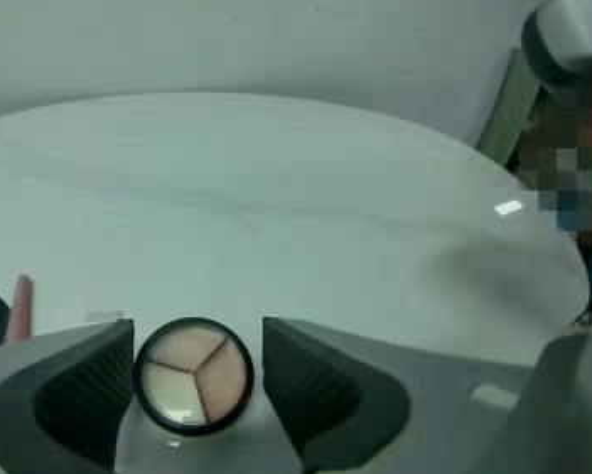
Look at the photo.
Relative to the pencil located at x=21, y=311, the surface at x=127, y=125 is further back by 0.17 m.
Between the surface at x=199, y=51 and the surface at x=66, y=132, the one lying at greater depth is the surface at x=199, y=51.
Measured from the camera, the surface at x=395, y=193 is 0.27 m away.
Measured from the camera, the surface at x=58, y=162 is 0.17 m away.
